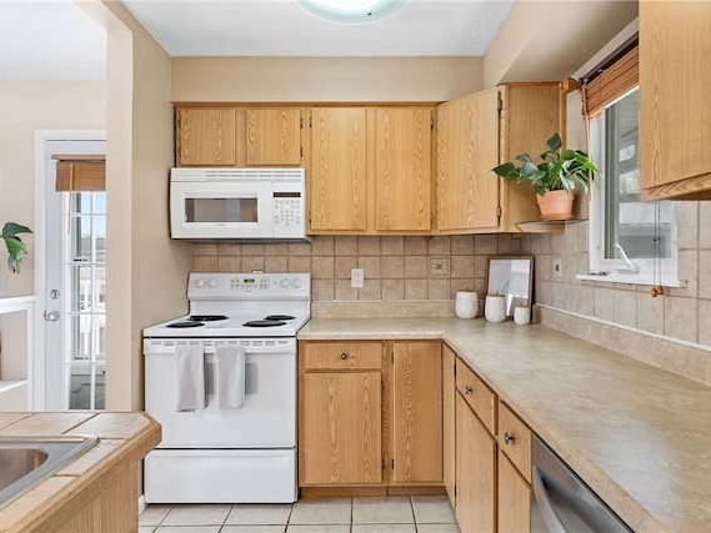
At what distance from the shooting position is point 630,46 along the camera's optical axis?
1.77 meters

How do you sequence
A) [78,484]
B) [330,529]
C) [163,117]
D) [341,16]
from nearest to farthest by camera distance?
1. [78,484]
2. [341,16]
3. [330,529]
4. [163,117]

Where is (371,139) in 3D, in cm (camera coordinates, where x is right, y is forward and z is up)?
(10, 276, 76)

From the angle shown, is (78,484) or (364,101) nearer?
(78,484)

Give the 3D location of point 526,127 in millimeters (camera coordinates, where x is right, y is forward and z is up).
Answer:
(908, 2435, 735)

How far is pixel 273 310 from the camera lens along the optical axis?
9.89 ft

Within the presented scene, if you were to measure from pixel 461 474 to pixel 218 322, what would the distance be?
1.55m

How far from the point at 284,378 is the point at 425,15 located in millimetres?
1960

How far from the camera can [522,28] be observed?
6.73ft

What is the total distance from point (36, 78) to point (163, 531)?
9.77 ft

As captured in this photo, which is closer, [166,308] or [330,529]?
[330,529]

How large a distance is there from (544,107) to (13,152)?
3.43 m

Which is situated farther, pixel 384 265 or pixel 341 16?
pixel 384 265

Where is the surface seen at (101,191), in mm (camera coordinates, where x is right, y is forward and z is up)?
(-1755, 3282, 519)

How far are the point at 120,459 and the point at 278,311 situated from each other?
216 centimetres

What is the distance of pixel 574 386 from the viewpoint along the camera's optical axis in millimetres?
1306

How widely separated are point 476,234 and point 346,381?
1.17m

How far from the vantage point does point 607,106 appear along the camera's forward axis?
2018 mm

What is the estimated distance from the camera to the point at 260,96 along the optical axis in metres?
2.78

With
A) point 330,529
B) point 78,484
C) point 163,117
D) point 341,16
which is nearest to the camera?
point 78,484

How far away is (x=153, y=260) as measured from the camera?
254 centimetres

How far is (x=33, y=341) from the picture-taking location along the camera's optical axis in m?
3.24

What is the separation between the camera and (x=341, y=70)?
9.08ft
